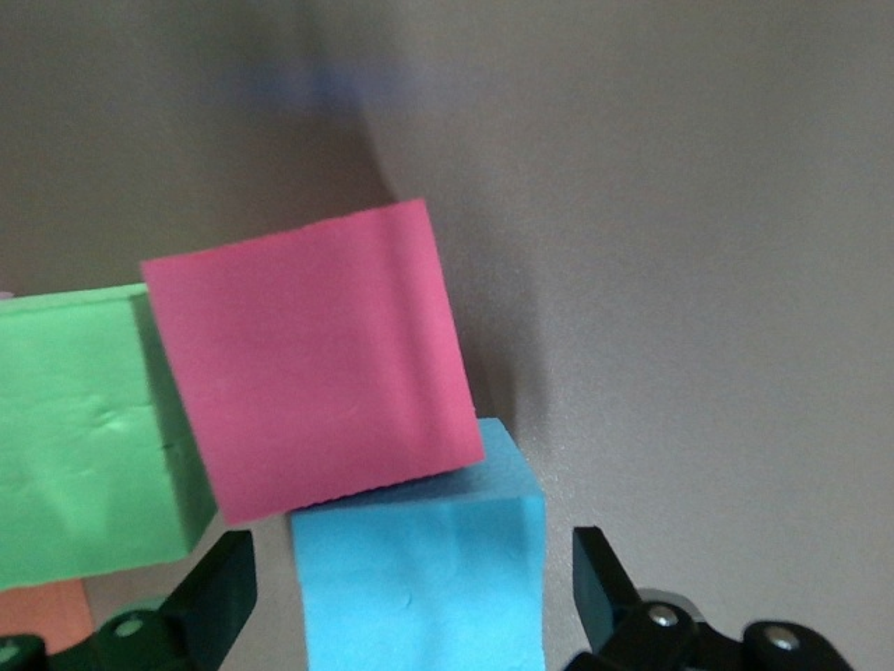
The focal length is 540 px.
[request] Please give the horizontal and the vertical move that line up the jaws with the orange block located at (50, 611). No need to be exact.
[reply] 10 cm to the left, then 2 cm down
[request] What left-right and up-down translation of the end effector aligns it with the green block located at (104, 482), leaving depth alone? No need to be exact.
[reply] 6 cm to the left, then 4 cm up
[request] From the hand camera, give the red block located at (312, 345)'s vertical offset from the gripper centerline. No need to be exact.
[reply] 6 cm up
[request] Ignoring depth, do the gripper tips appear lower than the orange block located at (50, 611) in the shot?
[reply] no
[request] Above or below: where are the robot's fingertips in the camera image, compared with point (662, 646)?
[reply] above
